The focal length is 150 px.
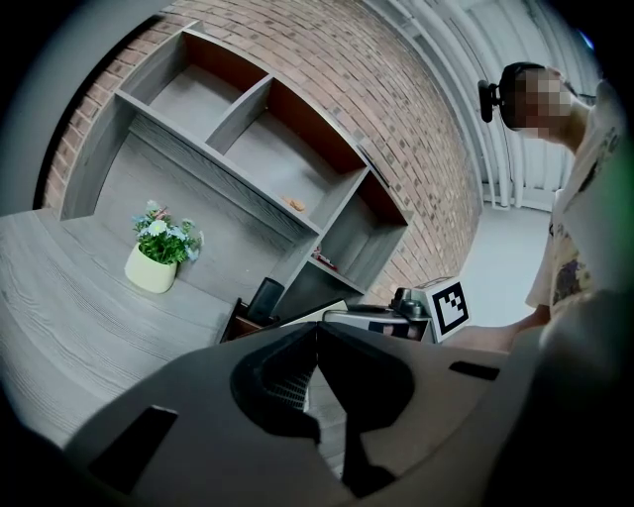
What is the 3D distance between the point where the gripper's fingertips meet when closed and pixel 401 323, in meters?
0.101

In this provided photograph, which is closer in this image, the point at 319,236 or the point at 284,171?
the point at 319,236

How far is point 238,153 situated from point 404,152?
0.666 meters

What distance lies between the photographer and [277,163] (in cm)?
37.5

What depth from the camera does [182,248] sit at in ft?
0.888

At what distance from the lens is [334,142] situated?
1.054 ft

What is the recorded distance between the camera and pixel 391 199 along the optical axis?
394 millimetres

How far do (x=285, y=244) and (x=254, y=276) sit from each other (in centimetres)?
14.0

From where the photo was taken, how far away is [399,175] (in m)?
0.563

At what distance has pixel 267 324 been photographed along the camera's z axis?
0.965ft

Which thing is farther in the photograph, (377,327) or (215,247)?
(215,247)

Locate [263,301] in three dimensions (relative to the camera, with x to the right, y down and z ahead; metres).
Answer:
(-0.108, 0.105, 0.290)

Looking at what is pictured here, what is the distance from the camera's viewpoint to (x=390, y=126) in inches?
19.00

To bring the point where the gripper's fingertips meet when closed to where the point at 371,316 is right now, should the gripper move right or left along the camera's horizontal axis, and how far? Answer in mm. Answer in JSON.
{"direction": "right", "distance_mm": 58}

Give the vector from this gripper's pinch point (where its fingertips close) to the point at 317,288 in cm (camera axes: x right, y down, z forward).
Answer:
(0.0, 8.6, 42.7)

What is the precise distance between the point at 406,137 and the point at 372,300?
803mm

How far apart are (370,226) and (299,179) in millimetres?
320

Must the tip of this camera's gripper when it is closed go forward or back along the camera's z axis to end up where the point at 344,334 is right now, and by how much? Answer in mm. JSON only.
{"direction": "back", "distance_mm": 33}

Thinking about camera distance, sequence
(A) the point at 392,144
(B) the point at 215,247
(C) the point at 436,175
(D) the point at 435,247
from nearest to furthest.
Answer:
1. (B) the point at 215,247
2. (A) the point at 392,144
3. (C) the point at 436,175
4. (D) the point at 435,247

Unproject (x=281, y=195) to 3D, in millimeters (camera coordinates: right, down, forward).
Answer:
(-94, -155, 402)

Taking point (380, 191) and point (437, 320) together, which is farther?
point (380, 191)

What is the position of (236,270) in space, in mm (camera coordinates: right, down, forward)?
(-233, 60, 410)

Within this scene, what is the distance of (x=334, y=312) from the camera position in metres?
0.175

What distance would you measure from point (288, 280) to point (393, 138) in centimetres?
69.2

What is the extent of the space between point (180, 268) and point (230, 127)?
38.8cm

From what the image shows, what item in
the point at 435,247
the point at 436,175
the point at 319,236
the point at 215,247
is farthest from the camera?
the point at 435,247

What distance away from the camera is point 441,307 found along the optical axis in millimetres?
137
